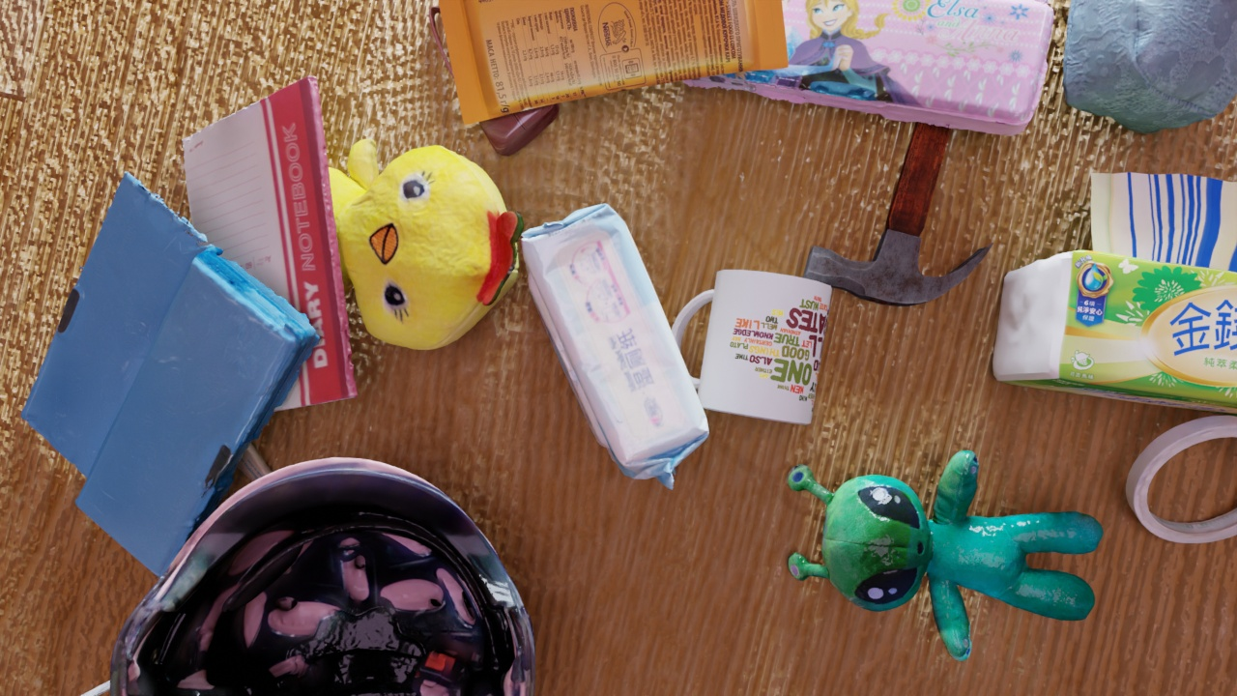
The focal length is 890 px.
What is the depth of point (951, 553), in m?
0.539
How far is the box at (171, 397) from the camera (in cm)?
59.7
